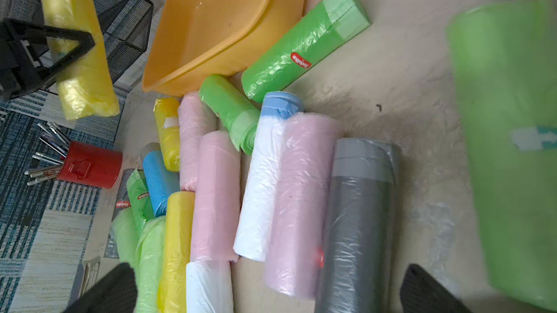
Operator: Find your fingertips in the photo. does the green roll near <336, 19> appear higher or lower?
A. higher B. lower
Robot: A.
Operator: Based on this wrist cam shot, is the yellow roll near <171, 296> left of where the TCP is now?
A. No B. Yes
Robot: B.
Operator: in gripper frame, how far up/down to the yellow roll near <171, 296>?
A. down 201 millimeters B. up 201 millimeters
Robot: A.
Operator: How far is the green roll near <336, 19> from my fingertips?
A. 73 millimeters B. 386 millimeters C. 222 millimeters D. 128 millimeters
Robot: C.
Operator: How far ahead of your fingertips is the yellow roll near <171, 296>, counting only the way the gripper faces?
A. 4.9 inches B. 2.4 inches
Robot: A.
